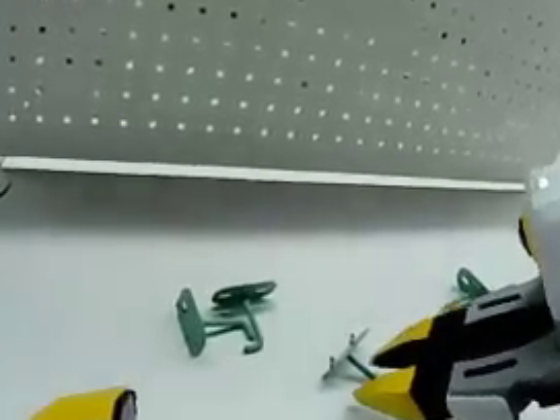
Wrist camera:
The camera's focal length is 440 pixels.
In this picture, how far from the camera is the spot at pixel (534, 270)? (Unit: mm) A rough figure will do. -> 399 mm
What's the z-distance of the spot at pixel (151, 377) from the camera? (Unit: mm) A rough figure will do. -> 230 mm
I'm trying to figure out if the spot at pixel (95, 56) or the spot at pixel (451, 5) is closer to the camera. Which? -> the spot at pixel (95, 56)
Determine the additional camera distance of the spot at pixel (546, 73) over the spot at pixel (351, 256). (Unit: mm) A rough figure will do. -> 83 mm
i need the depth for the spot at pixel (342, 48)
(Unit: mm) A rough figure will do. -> 366 mm
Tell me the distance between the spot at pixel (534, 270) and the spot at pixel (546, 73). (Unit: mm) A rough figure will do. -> 248 mm
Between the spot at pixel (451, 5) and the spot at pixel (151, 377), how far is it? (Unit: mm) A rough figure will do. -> 398 mm
